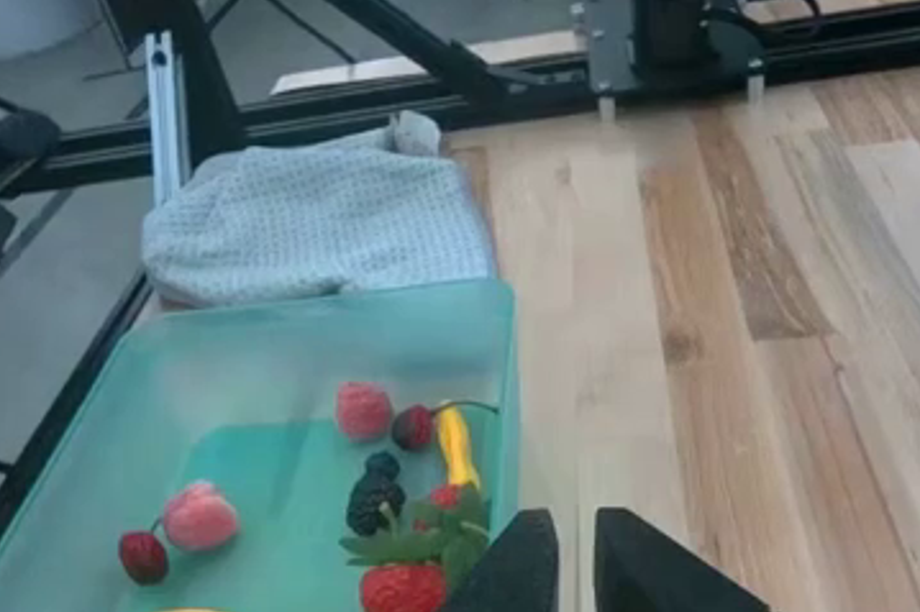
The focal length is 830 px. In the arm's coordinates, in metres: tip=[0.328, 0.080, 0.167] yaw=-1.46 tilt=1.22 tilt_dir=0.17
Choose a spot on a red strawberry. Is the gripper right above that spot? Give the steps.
Red strawberry: at (403, 587)
Going straight down, the gripper lands: below the image
Gap right in the image: about -0.056 m
Gap up in the image: about 0.083 m
Image right, in the arm's axes = (cos(yaw), sin(yaw)) = (cos(-1.46), sin(-1.46)) = (0.111, -0.994)
Image up, in the arm's axes = (-sin(yaw), cos(yaw)) = (0.994, 0.111)
Move = gap right * image right + gap up * image up = -0.056 * (0.111, -0.994) + 0.083 * (0.994, 0.111) = (0.076, 0.065) m
Goal = tip + move = (0.328, 0.080) + (0.076, 0.065) = (0.404, 0.145) m
Distance to move = sqrt(0.076^2 + 0.065^2) = 0.100 m
Lined up (within 0.02 m)? 0.100 >= 0.02, so no
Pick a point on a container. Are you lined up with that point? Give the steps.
Container: at (216, 393)
Going straight down, the gripper lands: below the image
Gap right in the image: about -0.178 m
Gap up in the image: about 0.246 m
Image right, in the arm's axes = (cos(yaw), sin(yaw)) = (cos(-1.46), sin(-1.46)) = (0.111, -0.994)
Image up, in the arm's axes = (-sin(yaw), cos(yaw)) = (0.994, 0.111)
Move = gap right * image right + gap up * image up = -0.178 * (0.111, -0.994) + 0.246 * (0.994, 0.111) = (0.225, 0.204) m
Goal = tip + move = (0.328, 0.080) + (0.225, 0.204) = (0.553, 0.284) m
Distance to move = sqrt(0.225^2 + 0.204^2) = 0.304 m
Lined up (within 0.02 m)? 0.304 >= 0.02, so no
